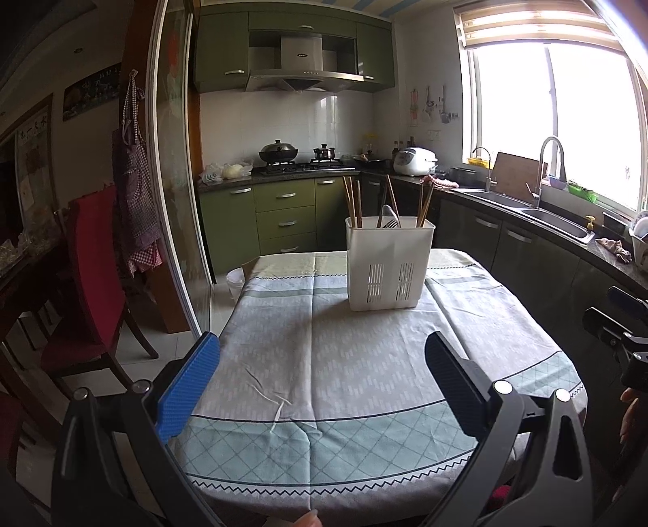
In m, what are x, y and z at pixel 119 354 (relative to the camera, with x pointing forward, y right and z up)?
(1.139, -1.313, -0.571)

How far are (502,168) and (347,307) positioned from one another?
152.7 centimetres

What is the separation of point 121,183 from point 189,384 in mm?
1197

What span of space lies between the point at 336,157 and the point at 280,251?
114.5 cm

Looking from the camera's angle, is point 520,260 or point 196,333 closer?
point 520,260

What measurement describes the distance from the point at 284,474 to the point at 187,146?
1720 millimetres

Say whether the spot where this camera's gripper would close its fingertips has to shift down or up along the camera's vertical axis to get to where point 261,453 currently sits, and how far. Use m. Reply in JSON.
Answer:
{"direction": "down", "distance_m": 0.173}

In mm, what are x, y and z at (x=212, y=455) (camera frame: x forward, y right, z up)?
(202, -124, -215)

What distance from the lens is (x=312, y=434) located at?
0.238 metres

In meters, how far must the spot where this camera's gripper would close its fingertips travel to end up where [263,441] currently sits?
0.202

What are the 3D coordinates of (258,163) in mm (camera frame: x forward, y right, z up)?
(2116, -581, 947)

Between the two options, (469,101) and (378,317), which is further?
(469,101)

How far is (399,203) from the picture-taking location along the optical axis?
1.557 m

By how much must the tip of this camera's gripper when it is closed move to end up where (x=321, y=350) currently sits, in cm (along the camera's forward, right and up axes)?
(23.1, -0.1, -9.3)

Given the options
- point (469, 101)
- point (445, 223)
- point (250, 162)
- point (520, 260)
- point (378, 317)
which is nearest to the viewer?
point (378, 317)

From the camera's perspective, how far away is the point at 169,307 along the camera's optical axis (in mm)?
1303

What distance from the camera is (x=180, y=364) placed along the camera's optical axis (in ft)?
0.267

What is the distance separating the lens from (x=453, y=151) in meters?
1.587

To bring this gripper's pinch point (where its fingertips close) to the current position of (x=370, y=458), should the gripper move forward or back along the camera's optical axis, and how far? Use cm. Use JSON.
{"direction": "forward", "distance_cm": 7.5}

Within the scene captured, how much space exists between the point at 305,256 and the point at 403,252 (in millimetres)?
324

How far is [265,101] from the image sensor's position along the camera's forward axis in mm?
1885

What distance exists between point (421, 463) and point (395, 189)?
1.581m

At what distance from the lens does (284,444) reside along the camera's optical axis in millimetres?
224

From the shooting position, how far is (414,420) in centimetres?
24.3

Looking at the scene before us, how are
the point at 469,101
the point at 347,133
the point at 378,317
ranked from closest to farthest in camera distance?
the point at 378,317 → the point at 469,101 → the point at 347,133

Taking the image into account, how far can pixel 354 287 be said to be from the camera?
421mm

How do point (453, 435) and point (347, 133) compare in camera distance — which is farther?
point (347, 133)
